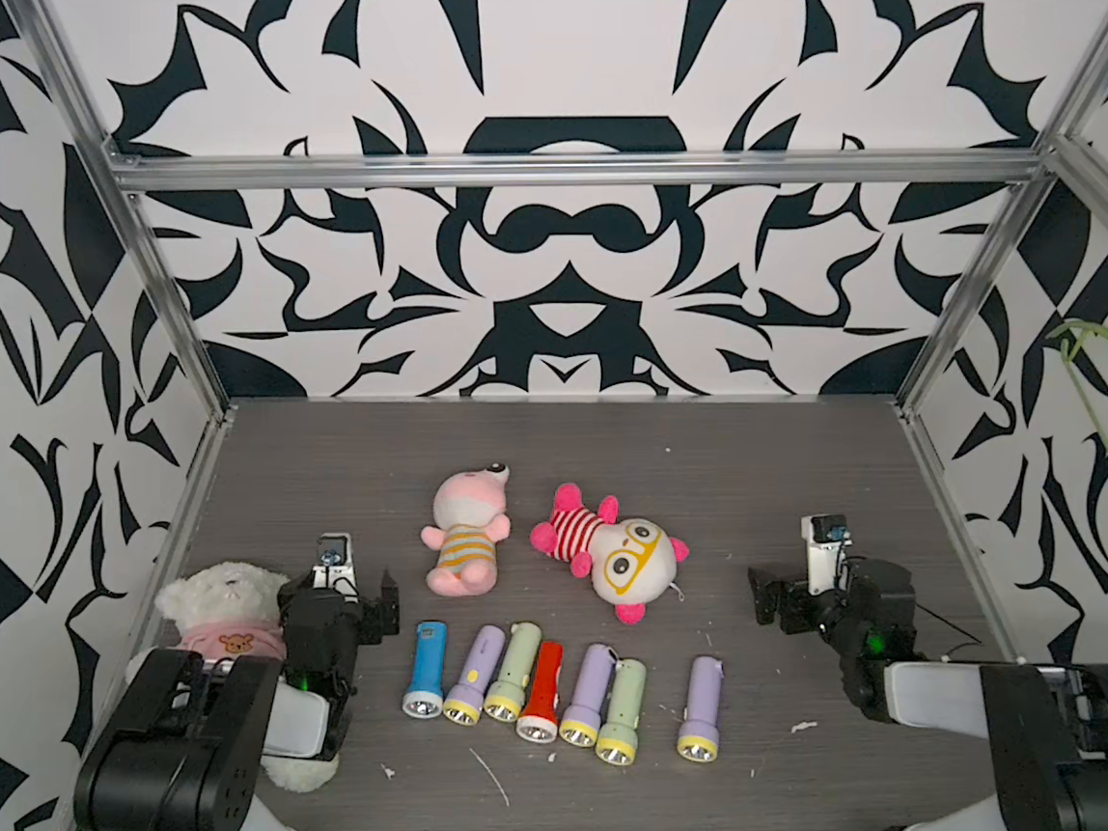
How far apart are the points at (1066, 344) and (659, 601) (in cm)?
58.9
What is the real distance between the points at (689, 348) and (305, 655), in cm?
78.0
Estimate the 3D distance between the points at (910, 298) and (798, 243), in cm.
22.6
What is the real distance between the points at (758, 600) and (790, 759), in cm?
19.2
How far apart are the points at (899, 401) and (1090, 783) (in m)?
0.915
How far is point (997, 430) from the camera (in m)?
1.050
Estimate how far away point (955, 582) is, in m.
1.036
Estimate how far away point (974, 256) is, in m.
1.055
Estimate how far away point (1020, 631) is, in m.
1.022
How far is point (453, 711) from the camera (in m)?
0.876
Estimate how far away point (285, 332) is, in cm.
116.5
